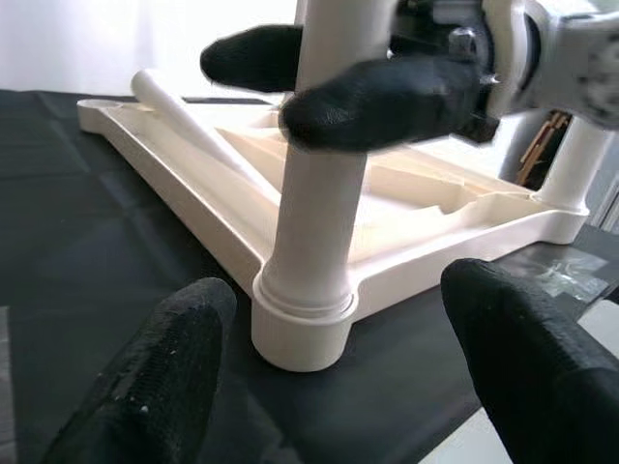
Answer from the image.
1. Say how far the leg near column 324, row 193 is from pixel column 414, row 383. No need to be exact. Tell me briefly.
Straight line: 0.12 m.
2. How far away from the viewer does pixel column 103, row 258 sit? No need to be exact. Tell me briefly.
Depth: 0.26 m.
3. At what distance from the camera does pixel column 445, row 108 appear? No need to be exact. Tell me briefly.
0.13 m from the camera.
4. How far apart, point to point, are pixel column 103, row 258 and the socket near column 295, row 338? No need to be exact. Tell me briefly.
I get 0.16 m.
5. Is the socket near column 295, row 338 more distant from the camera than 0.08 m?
Yes
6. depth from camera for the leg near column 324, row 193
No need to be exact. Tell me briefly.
The leg near column 324, row 193 sits about 0.16 m away.
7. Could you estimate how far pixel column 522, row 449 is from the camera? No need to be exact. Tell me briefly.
Pixel column 522, row 449 sits about 0.07 m away.
